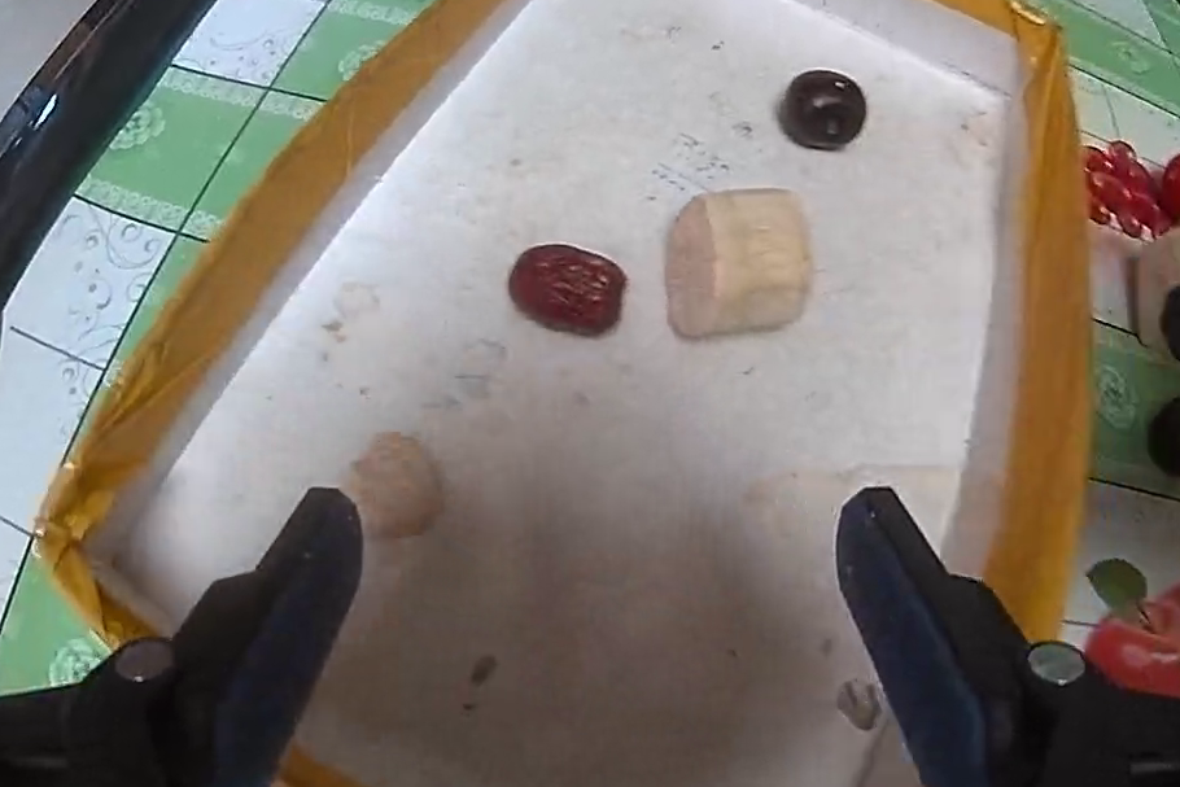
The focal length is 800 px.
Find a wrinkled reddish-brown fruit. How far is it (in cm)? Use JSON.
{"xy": [568, 287], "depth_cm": 19.5}
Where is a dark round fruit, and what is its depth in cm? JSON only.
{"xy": [820, 105], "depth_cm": 23.6}
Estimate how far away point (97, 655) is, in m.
0.14
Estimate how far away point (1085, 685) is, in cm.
6.6
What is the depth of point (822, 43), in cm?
27.9
